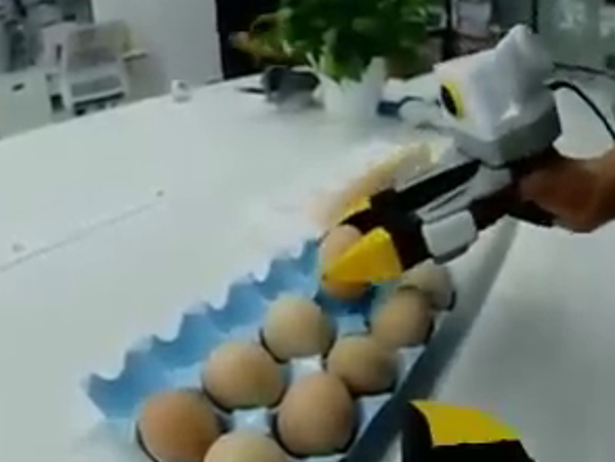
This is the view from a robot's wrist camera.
Operator: how far the egg tray located at (150, 381) from the potted plant located at (349, 22)
In cm, please. No need to be exact. Spell it out.
Robot: Seventy-two centimetres.
Operator: How far are the spot at (38, 55) and the spot at (393, 118) from each other? In cm, please. No need to be exact. Spell it out.
Robot: Two hundred ninety-seven centimetres.
Operator: Estimate the camera's range to the egg tray located at (150, 381). In cm, please. No need to be exact. Spell it out.
Robot: Twenty-five centimetres.
Operator: what is distance of the potted plant located at (349, 22) to the camera
In cm, please. No need to be exact. Spell it out.
Robot: Seventy-six centimetres.
Operator: I need to know: is the spot at (185, 137) nearer the camera than the spot at (97, 301) is? Answer yes or no.
Robot: No.
